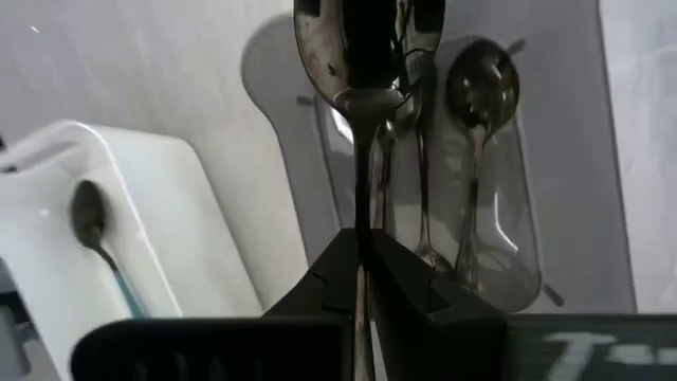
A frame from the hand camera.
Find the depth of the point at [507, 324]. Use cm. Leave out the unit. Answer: 3.6
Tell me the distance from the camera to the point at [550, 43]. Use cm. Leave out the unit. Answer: 19.8
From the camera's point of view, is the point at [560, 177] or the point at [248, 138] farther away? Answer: point at [248, 138]
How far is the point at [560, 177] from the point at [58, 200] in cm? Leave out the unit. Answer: 34.9
